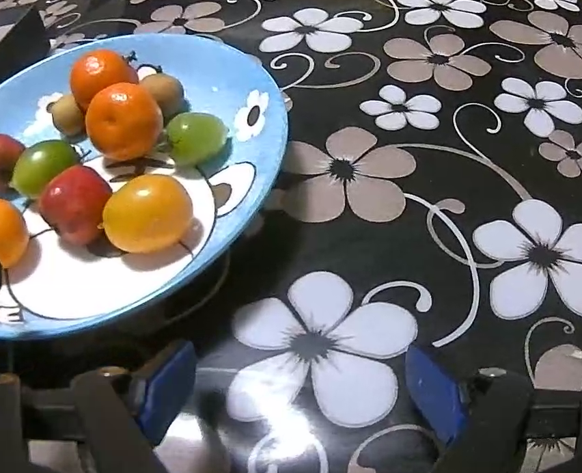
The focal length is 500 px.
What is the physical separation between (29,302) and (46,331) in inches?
1.83

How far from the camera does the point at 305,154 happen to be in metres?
0.26

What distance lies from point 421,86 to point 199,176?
0.15m

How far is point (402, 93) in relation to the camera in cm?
28.9

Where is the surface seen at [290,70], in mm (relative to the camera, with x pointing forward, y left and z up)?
(308, 0, 104)

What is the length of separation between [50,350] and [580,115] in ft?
1.03

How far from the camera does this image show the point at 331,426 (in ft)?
0.56

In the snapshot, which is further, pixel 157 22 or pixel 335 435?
pixel 157 22

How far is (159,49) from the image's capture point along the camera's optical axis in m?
0.28

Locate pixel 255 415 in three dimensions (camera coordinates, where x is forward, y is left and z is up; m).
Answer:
(0.176, 0.013, -0.065)

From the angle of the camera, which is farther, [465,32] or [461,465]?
[465,32]

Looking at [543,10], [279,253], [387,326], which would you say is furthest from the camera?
[543,10]

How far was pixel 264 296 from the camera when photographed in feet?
0.68

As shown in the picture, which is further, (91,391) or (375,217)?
(375,217)

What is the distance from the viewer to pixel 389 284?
0.682ft

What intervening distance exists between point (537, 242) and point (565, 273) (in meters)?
0.02

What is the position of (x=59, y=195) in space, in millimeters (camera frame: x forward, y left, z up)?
(204, 101, 18)

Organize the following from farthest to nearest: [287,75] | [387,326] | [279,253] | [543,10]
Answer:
1. [543,10]
2. [287,75]
3. [279,253]
4. [387,326]

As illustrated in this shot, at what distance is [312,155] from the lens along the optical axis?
10.19 inches

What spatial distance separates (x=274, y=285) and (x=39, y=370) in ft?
0.35

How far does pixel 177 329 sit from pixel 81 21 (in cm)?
31.6

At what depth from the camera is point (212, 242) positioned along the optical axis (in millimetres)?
207

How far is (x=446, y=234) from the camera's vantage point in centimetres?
22.2
